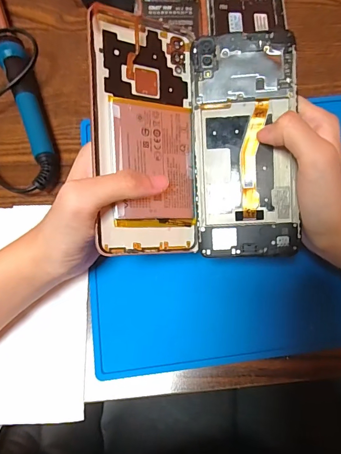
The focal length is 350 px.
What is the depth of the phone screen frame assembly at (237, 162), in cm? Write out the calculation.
Endpoints: (242, 32), (250, 255)
Physical size: about 15.4 cm
Apparent size = sqrt((250 - 242)^2 + (255 - 32)^2) = 223 px
Distance from the camera = focal length * physical size / apparent size = 350 * 15.4 / 223 = 24.2 cm
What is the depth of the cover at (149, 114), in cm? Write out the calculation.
Endpoints: (138, 16), (146, 254)
Physical size: about 15.9 cm
Apparent size = sqrt((146 - 138)^2 + (254 - 16)^2) = 238 px
Distance from the camera = focal length * physical size / apparent size = 350 * 15.9 / 238 = 23.4 cm
